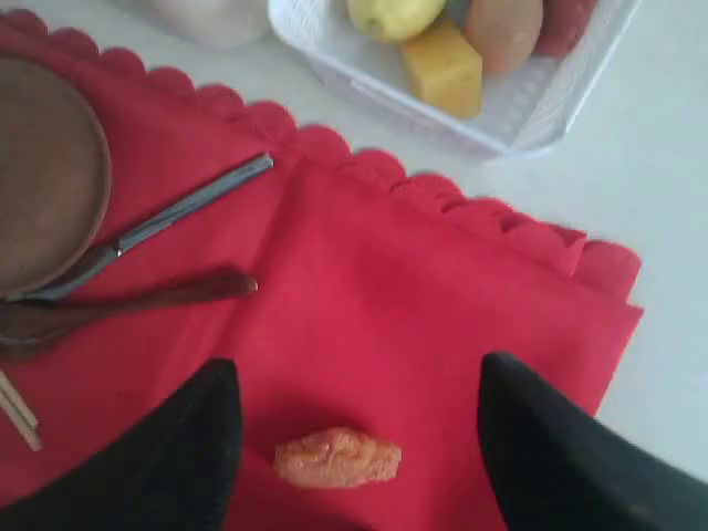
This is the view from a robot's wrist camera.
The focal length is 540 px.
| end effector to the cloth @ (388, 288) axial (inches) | 8 |
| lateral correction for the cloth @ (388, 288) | right |
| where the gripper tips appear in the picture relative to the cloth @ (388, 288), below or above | below |
